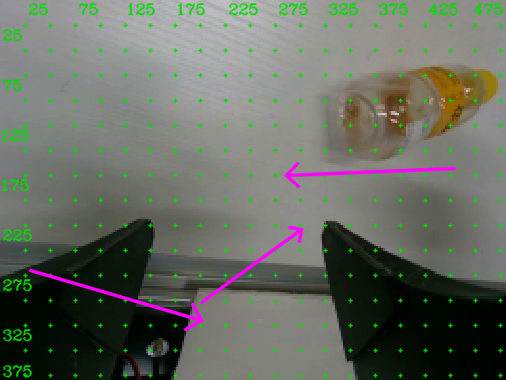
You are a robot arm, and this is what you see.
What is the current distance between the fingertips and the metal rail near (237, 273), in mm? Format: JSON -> {"answer_mm": 160}
